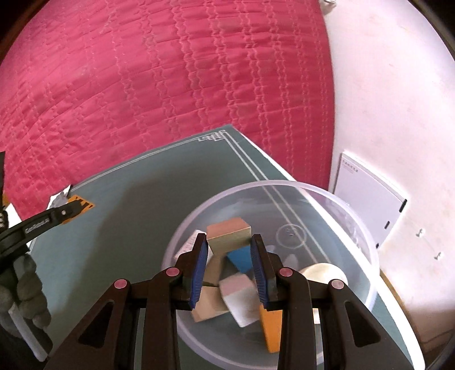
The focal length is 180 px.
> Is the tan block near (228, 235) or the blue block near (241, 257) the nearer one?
the tan block
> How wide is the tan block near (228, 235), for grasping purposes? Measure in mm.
29 mm
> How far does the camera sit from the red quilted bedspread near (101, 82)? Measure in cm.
34.8 cm
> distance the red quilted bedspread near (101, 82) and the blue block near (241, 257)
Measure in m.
0.588 m
